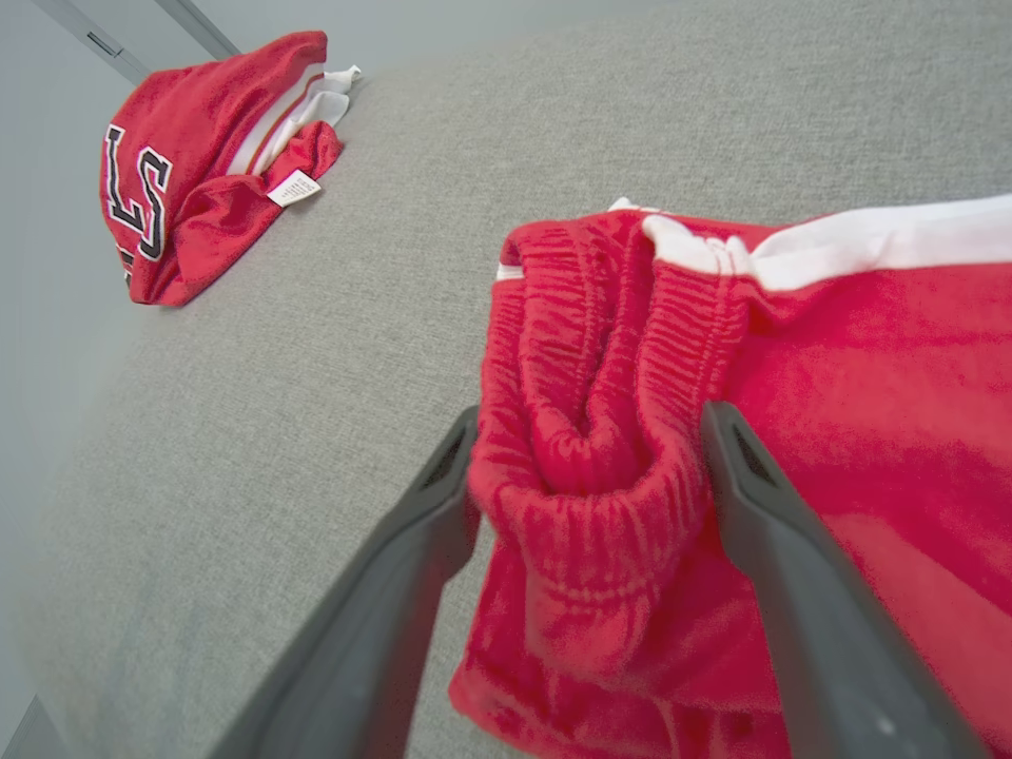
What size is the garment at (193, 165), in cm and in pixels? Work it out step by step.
Real size ~ 20.5 cm
Opposite edges: (116, 243), (324, 35)
Size in the image = sqrt((324 - 116)**2 + (243 - 35)**2) = 294 px
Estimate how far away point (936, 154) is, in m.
0.16
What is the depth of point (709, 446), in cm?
10.0
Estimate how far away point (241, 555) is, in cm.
21.7
